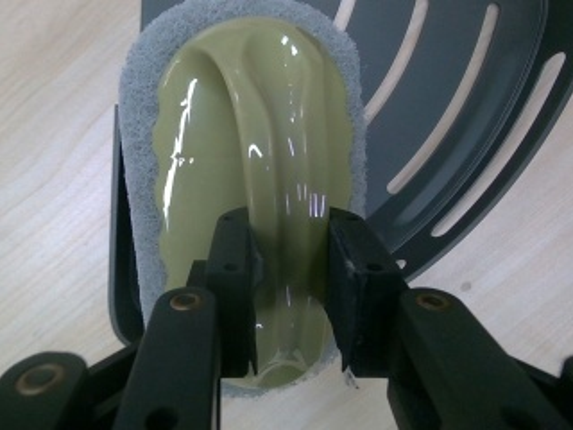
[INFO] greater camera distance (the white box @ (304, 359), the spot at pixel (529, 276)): not in the image
[INFO] camera depth of the olive-green scrubber @ (256, 153) (inches): 4
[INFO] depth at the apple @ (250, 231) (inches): not found
[INFO] true distance the rack @ (462, 117) to the spot at pixel (427, 276) (inches): 4
